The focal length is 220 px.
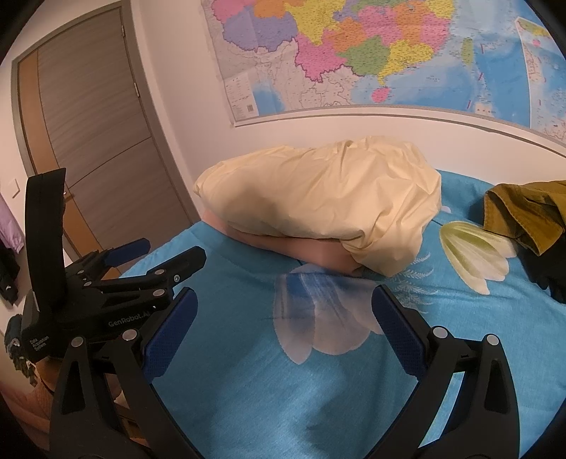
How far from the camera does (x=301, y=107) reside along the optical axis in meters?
0.43

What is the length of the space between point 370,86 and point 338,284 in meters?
0.33

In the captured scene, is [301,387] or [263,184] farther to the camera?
[263,184]

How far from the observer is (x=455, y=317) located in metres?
0.15

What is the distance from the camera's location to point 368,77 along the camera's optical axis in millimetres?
287

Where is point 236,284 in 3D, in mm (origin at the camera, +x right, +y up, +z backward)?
(-62, -66, -273)

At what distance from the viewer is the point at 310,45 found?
30.2 cm

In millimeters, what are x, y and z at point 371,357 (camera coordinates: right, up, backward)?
(76, -108, -157)

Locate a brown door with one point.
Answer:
[88, 133]

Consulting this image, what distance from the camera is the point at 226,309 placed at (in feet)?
0.79

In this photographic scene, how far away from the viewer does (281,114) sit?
0.48m

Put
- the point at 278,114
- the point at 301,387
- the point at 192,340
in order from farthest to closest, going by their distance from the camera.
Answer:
the point at 278,114 → the point at 192,340 → the point at 301,387

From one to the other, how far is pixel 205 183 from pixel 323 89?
0.30 metres

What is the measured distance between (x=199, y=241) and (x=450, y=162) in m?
0.45

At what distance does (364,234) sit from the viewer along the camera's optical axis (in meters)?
0.20

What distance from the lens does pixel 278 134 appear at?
1.693 ft

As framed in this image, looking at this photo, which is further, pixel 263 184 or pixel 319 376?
pixel 263 184

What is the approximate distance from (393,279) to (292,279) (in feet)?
0.39
